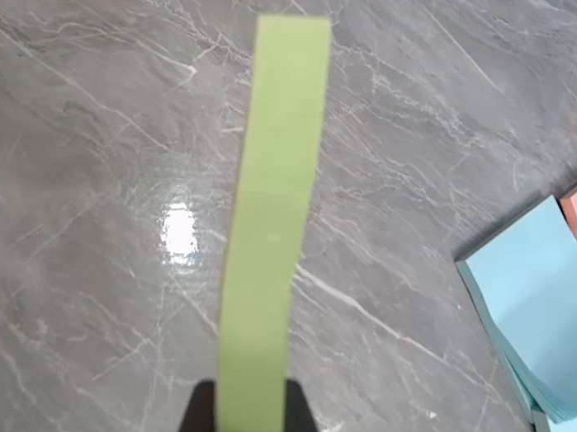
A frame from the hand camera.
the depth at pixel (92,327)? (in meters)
Looks like 0.207 meters.
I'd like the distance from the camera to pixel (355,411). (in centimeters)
25.2 centimeters or so.
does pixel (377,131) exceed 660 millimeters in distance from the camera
No
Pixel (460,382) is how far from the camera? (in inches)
Somewhere near 11.1 inches.
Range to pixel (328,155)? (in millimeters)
Estimated at 263 millimeters.
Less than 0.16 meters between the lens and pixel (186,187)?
No
